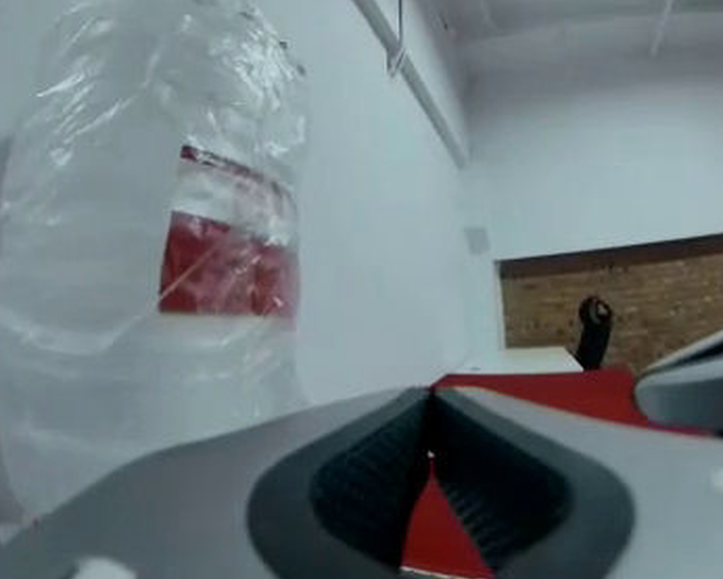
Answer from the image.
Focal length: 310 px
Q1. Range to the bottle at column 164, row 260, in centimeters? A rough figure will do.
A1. about 16 cm

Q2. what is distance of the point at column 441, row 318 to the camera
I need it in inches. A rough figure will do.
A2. about 55 in

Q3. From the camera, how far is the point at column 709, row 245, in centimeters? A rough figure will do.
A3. about 139 cm

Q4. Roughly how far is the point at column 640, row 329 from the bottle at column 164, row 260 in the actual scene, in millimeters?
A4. about 2502 mm

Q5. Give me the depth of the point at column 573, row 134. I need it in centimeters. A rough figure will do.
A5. about 170 cm

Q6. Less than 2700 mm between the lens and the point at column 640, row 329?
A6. yes

